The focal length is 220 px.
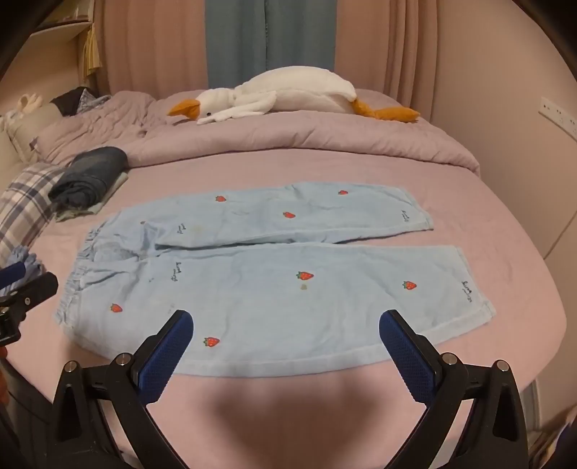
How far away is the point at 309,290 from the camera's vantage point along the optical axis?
247 mm

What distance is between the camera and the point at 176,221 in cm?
33.1

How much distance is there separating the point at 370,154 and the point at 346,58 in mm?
949

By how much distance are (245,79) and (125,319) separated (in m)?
1.328

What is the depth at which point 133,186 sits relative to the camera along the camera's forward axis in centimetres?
46.6

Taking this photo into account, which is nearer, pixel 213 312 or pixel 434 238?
pixel 213 312

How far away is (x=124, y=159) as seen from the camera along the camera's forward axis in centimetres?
49.9

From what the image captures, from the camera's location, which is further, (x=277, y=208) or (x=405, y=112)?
(x=405, y=112)

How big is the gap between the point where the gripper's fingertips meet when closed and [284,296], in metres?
0.116

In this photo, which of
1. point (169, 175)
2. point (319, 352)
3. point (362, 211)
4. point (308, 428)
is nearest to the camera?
point (308, 428)

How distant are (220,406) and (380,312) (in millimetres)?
194

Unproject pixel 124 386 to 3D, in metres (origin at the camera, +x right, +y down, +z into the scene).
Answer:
(-0.054, 0.047, 0.047)

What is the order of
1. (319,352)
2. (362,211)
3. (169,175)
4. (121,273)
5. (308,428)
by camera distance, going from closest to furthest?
(308,428) < (319,352) < (121,273) < (362,211) < (169,175)

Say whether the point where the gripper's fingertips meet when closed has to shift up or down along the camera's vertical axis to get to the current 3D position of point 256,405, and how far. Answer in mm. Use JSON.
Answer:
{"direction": "down", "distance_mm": 111}

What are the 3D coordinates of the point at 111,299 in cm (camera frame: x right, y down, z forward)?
(-24.3, 7.7, 23.0)

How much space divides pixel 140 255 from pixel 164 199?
0.462 feet

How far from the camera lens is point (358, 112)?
63.6 cm

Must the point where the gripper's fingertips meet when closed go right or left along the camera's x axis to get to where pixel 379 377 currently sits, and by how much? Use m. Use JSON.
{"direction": "right", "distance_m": 0.090}

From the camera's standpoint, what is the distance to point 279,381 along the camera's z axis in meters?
0.180

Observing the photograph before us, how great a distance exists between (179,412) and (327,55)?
151.8cm

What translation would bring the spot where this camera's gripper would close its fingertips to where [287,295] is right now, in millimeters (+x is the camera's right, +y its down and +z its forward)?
(1, 21, 114)

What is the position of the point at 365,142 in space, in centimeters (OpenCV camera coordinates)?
(21.1, -27.2, 52.4)

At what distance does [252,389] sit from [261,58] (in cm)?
140.1

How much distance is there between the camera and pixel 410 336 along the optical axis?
78 millimetres

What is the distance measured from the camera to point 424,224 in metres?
0.335

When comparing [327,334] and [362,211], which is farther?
[362,211]

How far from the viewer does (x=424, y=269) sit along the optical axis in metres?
0.264
